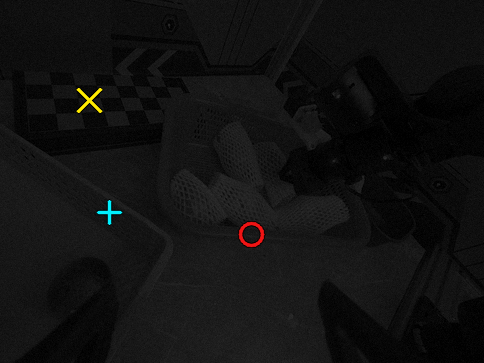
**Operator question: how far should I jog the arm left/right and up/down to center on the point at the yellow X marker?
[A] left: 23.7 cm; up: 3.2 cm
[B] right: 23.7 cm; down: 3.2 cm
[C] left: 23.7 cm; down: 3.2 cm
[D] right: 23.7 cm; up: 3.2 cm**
[A]

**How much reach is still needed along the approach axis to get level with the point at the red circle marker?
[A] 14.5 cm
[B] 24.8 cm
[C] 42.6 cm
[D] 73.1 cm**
[A]

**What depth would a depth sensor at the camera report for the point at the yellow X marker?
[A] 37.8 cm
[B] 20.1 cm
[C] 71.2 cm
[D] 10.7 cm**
[A]

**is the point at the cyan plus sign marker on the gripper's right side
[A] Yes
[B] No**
[B]

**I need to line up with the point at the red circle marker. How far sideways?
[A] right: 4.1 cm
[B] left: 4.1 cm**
[A]

